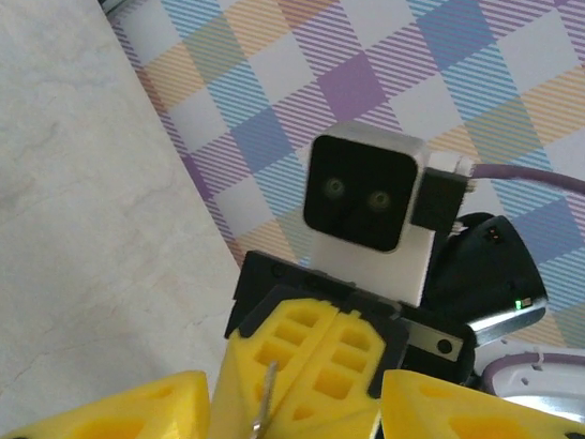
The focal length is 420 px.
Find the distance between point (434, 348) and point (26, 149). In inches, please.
16.7 in

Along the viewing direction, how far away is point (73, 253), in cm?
41.0 cm

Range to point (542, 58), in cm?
63.3 cm

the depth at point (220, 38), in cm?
73.4 cm

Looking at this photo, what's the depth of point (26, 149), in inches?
16.4 in

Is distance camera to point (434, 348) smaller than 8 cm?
no

